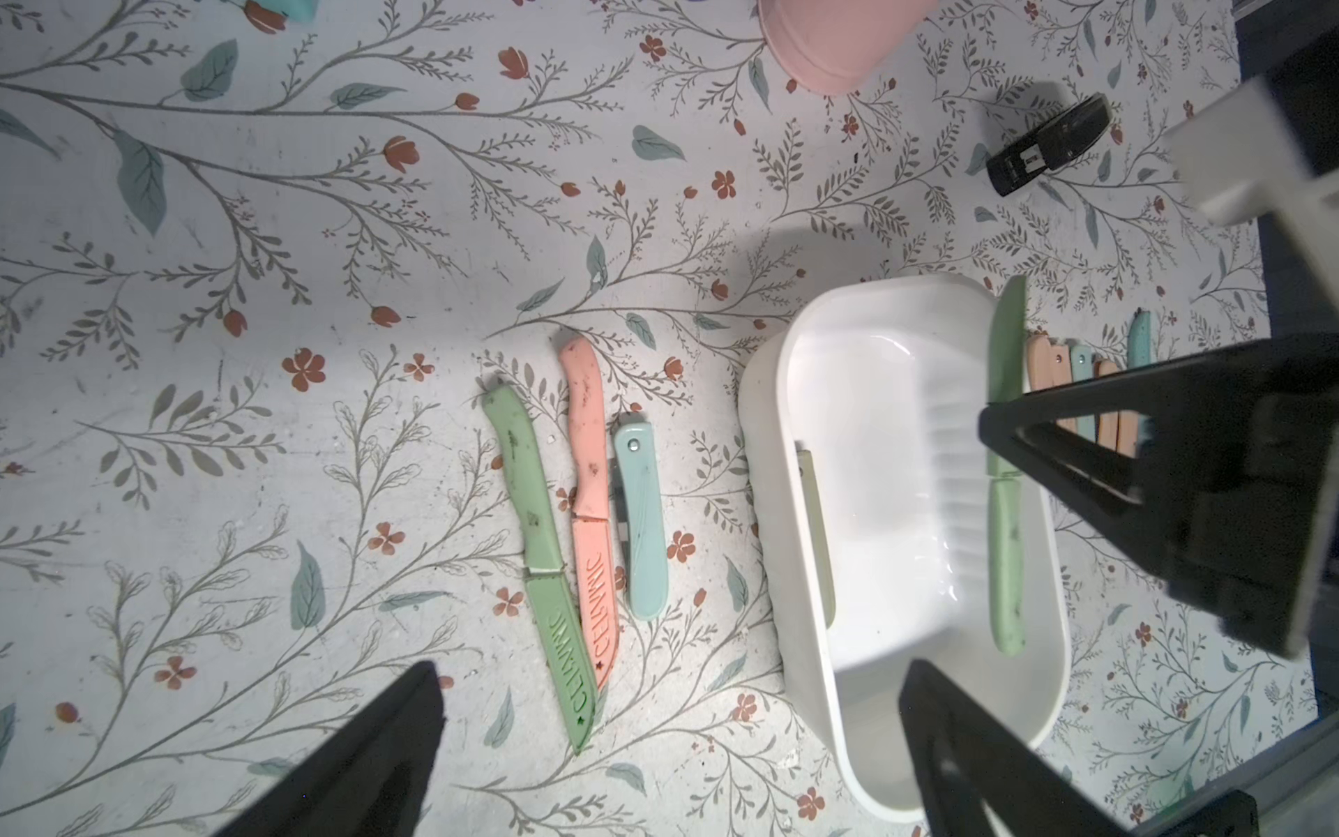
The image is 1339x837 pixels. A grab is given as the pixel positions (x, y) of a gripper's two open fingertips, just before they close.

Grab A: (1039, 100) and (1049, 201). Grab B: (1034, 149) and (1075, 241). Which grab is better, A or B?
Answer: A

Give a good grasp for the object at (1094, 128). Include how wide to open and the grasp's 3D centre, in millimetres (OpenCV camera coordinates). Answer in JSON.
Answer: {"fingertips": [[1027, 116], [1055, 181]], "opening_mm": 50, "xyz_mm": [281, -190, 352]}

